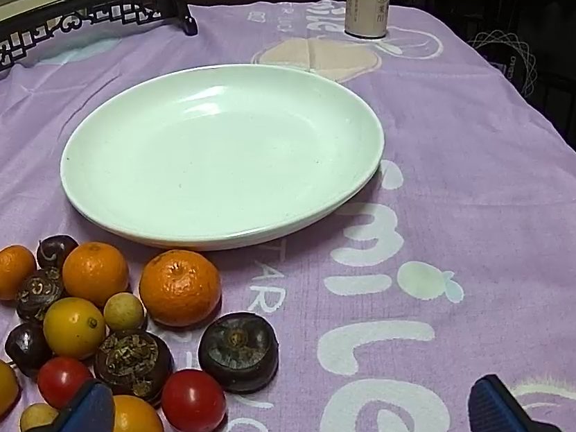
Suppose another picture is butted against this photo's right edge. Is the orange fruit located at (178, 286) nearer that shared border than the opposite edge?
No
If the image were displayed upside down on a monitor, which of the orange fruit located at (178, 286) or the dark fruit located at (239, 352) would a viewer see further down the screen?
The orange fruit
